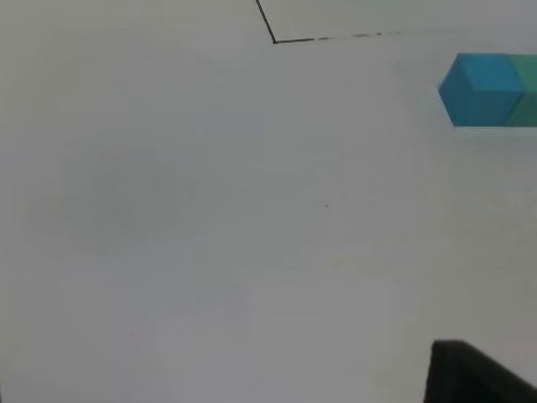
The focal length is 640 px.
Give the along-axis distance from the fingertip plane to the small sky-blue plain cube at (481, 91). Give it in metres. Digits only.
0.37
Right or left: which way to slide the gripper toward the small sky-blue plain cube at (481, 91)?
right
